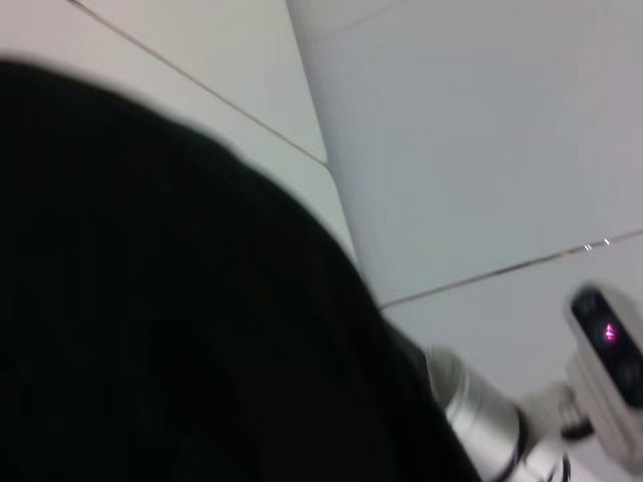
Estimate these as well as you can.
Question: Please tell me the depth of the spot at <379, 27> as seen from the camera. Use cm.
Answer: 69.2 cm.

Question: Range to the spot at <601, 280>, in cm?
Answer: 60.2 cm.

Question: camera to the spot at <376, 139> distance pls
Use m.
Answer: 0.694 m.

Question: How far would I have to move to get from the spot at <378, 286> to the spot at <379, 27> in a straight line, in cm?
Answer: 29.2 cm.

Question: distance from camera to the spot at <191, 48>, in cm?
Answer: 48.2 cm.

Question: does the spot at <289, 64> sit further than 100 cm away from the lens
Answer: Nope.

